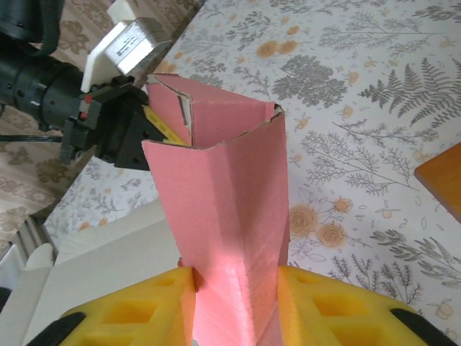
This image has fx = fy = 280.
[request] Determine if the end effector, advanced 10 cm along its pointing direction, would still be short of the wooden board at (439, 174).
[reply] yes
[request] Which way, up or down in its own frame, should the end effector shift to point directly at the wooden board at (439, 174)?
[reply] down
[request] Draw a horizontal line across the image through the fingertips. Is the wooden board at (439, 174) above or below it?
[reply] above
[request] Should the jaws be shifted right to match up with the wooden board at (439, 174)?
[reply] yes
